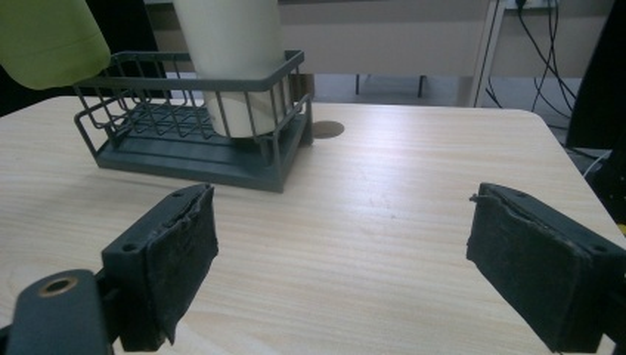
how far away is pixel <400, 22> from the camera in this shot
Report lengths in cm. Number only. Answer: 139.5
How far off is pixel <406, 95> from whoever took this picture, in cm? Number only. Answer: 215.8
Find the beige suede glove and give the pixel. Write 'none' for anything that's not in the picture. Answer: none
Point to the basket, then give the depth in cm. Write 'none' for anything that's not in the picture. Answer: <183, 159>, 32.7 cm
